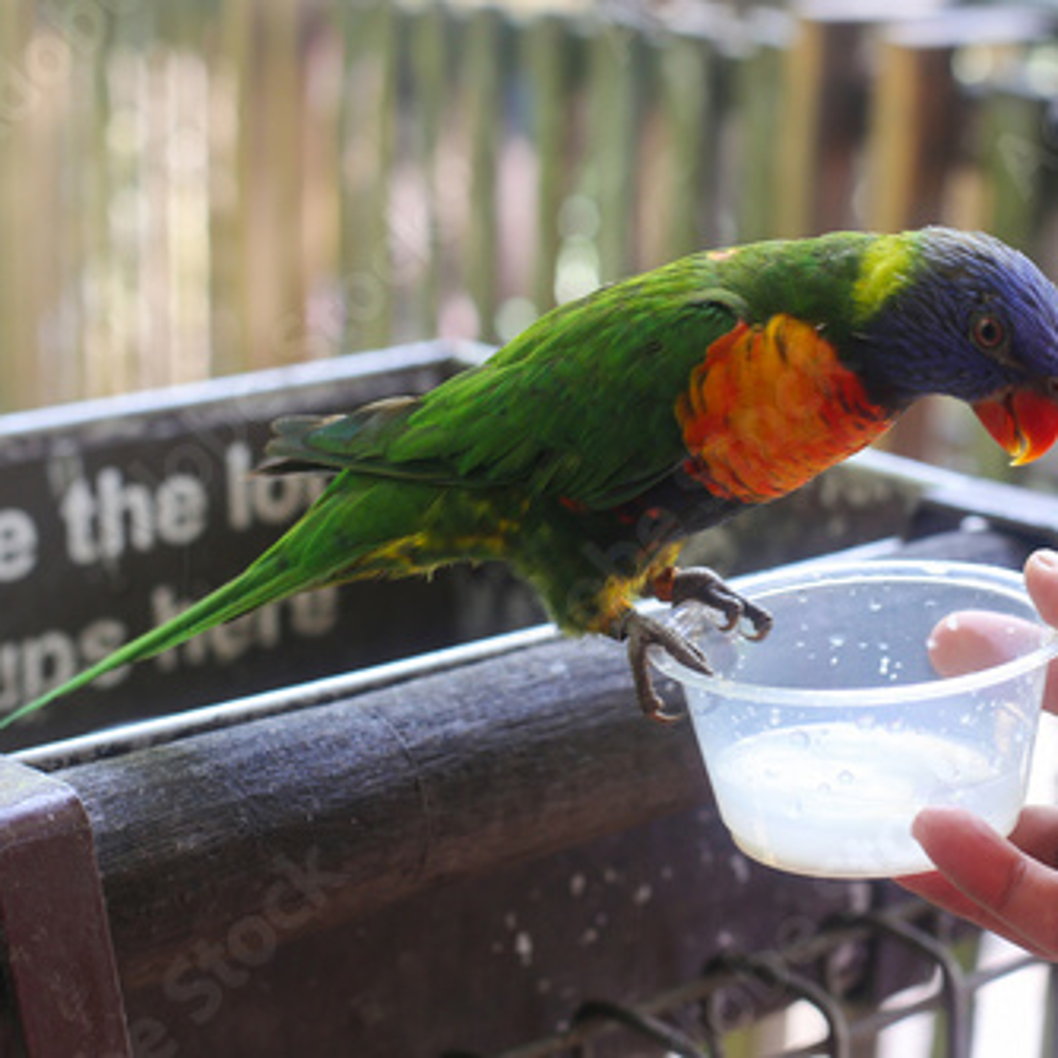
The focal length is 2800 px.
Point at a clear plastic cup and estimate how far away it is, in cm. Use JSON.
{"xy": [863, 711], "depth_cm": 63.4}
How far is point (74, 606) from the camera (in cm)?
82.9
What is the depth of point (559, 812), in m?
0.636
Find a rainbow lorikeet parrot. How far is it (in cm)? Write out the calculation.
Pixel: (657, 429)
Opposite edges: (1, 723), (1056, 296)
Size in pixels = √((1056 - 1)² + (723 - 296)²) = 1138 px
Physical size ≈ 28.9 cm
Depth = focal length · physical size / size in pixels = 2800 · 28.9 / 1138 = 71.1 cm
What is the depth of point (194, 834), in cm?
58.7
